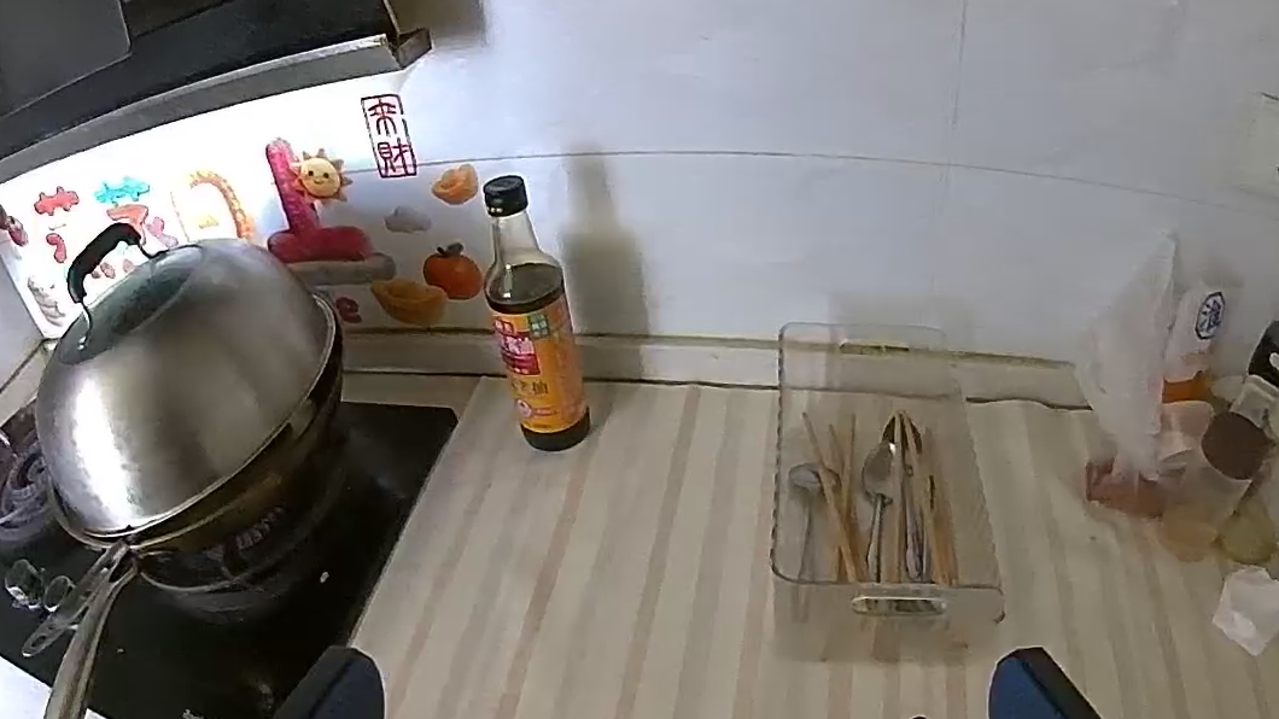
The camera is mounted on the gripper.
Query: To avoid crossing, the arm entering from the image's left edge should take which object, the dark sauce bottle at (537, 342) or the domed steel lid?
Result: The domed steel lid
Query: Would pushing the dark sauce bottle at (537, 342) toward the domed steel lid send it rightward in this image?
Result: No
